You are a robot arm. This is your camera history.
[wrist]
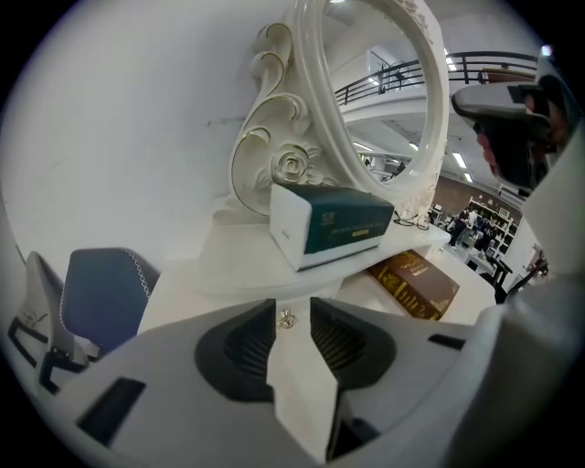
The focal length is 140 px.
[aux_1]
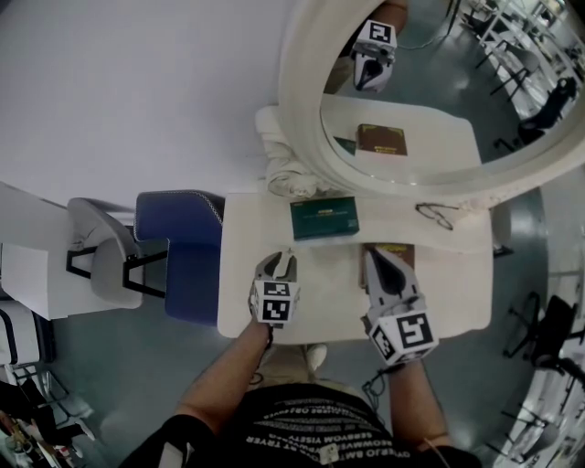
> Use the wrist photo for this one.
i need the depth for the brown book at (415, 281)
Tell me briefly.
About 8.3 inches.
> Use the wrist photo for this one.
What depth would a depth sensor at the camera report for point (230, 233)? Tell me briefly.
About 8.5 inches.
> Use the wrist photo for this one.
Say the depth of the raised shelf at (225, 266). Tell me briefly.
Roughly 5.8 inches.
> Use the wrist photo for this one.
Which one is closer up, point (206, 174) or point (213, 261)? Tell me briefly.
The nearer one is point (213, 261).
